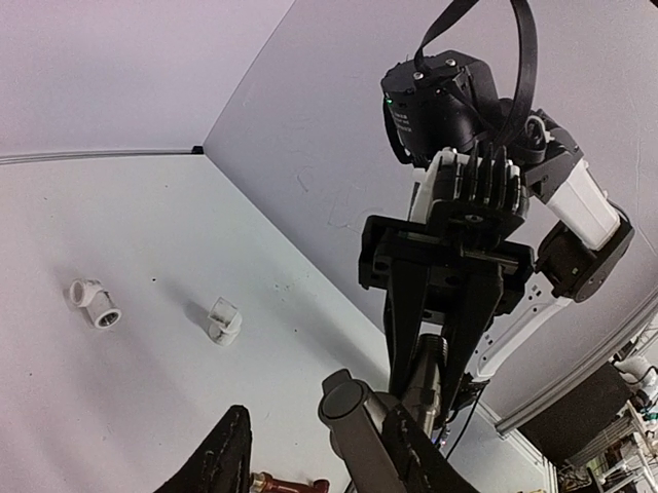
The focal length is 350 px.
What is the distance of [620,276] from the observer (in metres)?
0.526

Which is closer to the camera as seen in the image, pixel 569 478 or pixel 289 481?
pixel 289 481

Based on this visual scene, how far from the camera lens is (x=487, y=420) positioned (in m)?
0.684

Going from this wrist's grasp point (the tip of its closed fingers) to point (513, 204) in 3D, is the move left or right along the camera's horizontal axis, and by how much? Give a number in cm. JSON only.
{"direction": "right", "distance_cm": 6.4}

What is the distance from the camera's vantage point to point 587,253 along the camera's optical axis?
1.155 ft

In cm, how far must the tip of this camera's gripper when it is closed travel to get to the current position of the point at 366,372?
54.7

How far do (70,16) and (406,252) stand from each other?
59.5 cm

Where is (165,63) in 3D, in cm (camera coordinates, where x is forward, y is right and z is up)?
(60.1, -31.5, 36.0)

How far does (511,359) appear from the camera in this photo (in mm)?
658

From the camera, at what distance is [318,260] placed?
0.802 metres

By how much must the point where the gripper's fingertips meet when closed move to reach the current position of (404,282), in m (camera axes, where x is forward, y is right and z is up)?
(0.081, 0.043, 0.030)

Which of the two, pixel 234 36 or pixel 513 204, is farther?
pixel 234 36

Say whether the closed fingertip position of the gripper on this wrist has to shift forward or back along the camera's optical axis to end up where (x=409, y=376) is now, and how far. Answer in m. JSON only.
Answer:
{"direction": "forward", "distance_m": 0.066}

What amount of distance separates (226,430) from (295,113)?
2.545 feet

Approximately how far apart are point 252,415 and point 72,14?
0.650 m

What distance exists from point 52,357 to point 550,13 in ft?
3.154

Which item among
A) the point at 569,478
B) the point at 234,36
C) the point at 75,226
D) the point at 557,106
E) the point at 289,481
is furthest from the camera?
the point at 569,478

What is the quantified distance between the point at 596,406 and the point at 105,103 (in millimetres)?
1892

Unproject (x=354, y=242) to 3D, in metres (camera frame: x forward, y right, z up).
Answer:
(0.762, 0.075, -0.005)

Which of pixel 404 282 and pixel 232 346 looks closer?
pixel 404 282

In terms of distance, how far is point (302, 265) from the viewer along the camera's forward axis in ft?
2.463

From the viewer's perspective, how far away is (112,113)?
1.922 feet

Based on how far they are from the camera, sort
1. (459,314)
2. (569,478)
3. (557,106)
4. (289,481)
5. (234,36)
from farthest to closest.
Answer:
(569,478)
(234,36)
(557,106)
(289,481)
(459,314)

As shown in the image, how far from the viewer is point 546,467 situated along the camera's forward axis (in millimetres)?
665

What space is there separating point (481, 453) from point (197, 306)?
0.625 meters

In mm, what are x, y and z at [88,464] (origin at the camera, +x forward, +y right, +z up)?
(234, -219, -212)

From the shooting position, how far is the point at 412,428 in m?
0.076
